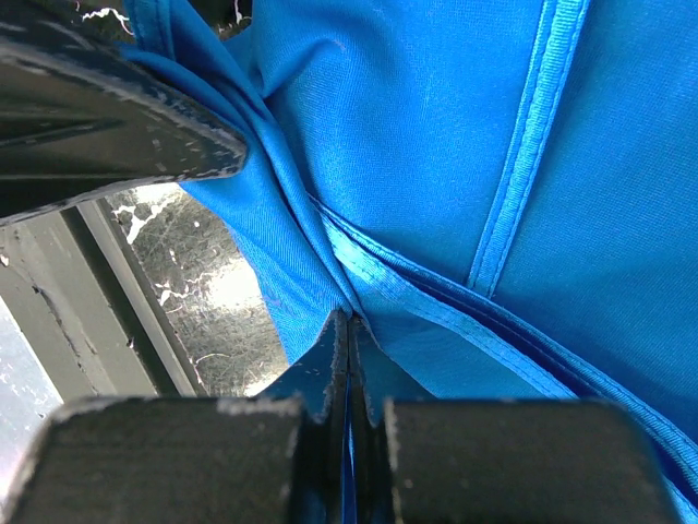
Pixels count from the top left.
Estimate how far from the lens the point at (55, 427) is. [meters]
It's about 0.032 m away.

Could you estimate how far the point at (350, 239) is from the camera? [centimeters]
About 13.4 cm.

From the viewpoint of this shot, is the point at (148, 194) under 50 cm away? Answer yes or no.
Yes.

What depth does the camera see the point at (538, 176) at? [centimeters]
11.3 cm or so.

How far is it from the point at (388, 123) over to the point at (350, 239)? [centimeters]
Around 3.6 cm, point to point.

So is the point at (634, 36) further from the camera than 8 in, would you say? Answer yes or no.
No.

